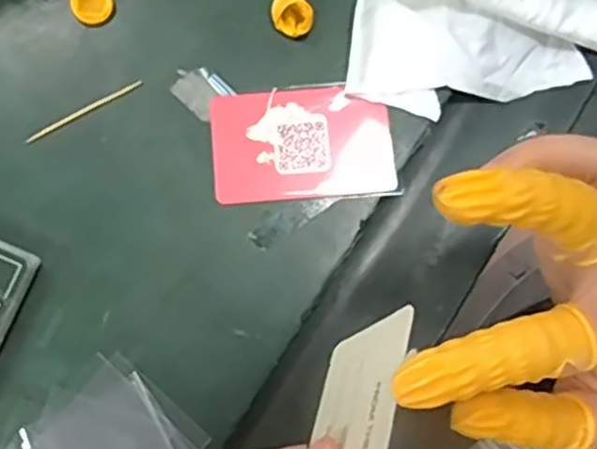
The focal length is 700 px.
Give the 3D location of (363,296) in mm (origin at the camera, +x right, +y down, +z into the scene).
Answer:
(31, 34, 335)

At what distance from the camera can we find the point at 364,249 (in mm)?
338

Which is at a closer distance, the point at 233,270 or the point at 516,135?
the point at 233,270

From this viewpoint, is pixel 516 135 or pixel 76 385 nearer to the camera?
pixel 76 385

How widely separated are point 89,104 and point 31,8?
5.8 centimetres

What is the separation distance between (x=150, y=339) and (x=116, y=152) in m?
0.092

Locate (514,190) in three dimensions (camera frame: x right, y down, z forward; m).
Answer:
(0.060, -0.009, 0.195)

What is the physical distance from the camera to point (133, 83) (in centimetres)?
34.2

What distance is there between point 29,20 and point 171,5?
7.1cm

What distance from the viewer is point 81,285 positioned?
1.058 feet

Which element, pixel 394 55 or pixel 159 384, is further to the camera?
pixel 394 55

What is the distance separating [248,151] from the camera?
337mm

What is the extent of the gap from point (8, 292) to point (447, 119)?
22.5cm

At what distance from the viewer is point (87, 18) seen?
34.5 cm

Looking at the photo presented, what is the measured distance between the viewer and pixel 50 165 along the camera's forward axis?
1.098 feet

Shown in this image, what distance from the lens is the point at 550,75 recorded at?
1.194ft

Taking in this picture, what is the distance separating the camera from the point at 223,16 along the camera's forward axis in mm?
350

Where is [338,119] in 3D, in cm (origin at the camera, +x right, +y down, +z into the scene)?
(1.9, -5.2, 34.2)

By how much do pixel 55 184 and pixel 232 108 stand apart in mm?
93

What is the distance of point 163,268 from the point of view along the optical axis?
32.4 cm

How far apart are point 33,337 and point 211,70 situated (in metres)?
0.153
